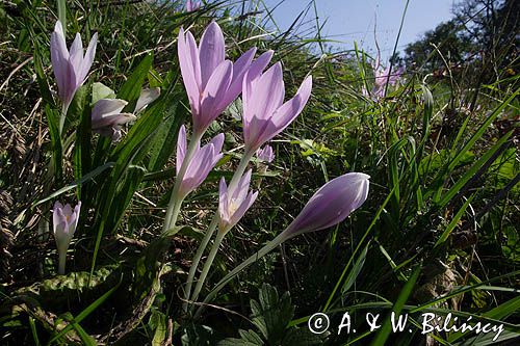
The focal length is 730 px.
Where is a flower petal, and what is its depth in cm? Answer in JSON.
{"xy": [188, 72], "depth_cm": 37.8}
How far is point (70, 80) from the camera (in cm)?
43.5
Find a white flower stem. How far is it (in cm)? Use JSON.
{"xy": [210, 234], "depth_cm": 39.3}
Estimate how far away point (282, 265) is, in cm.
51.4
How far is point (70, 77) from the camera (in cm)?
43.4
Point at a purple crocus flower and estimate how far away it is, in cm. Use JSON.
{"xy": [213, 74], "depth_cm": 37.7}
